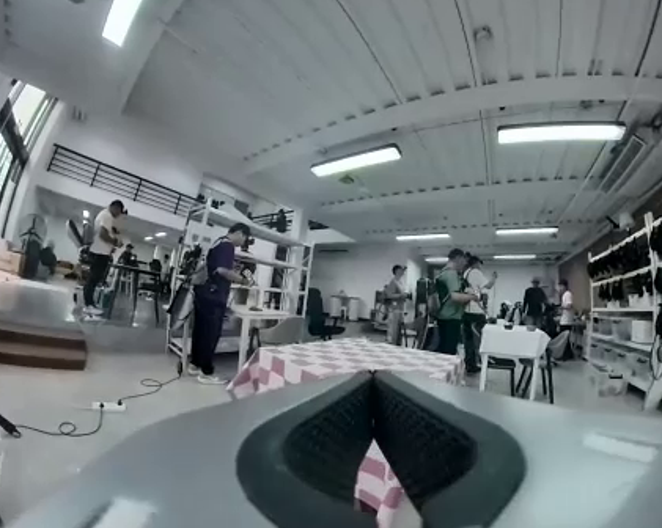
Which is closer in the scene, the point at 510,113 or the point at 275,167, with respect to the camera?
the point at 510,113

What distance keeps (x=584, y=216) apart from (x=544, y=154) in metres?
2.75

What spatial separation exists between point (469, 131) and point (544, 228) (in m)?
2.98

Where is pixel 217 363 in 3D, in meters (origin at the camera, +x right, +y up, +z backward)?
(-1.434, -1.236, -2.790)

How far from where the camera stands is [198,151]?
312.0 centimetres

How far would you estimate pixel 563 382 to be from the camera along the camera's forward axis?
84.72 inches

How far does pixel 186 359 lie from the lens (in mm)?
2441

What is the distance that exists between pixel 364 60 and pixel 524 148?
2171 millimetres

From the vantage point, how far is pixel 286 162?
3535mm

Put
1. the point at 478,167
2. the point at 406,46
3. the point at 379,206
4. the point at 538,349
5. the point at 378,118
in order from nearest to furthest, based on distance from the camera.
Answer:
the point at 406,46 → the point at 538,349 → the point at 378,118 → the point at 478,167 → the point at 379,206

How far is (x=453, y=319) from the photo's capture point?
240.3 cm

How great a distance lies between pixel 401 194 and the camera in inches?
158.56

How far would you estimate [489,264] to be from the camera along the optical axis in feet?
16.45

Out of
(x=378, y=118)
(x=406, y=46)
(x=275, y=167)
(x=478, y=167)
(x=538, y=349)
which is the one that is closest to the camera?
(x=406, y=46)

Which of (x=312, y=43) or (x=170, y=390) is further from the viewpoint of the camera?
(x=170, y=390)

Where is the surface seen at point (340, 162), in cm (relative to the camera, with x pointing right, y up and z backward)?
(8.8, 118.5, -263.8)

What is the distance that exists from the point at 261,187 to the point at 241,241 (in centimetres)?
180.8

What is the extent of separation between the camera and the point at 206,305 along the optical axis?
2222 mm

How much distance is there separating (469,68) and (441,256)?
4.50 metres

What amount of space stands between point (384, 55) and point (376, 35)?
202mm

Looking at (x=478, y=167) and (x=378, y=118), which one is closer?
(x=378, y=118)

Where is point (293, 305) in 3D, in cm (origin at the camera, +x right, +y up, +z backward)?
(-71.1, -77.6, -443.7)

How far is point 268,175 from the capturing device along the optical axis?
4030 millimetres
